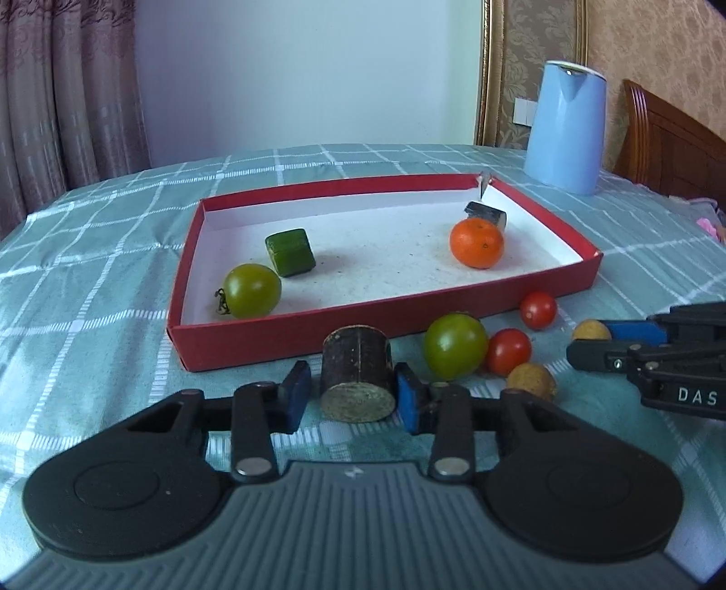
**37cm: is the spot at x=240, y=371 farther than that from the camera? Reply YES or NO.**
NO

**Please compute the straight-line distance between the spot at x=88, y=172 and the spot at x=344, y=403. A rough figure will do. Answer in a sentence.**
The vector from the spot at x=88, y=172 to the spot at x=344, y=403 has a length of 108cm.

**Would you say the spot at x=88, y=172 lies more than 40cm from where the camera is? Reply YES or NO.**
YES

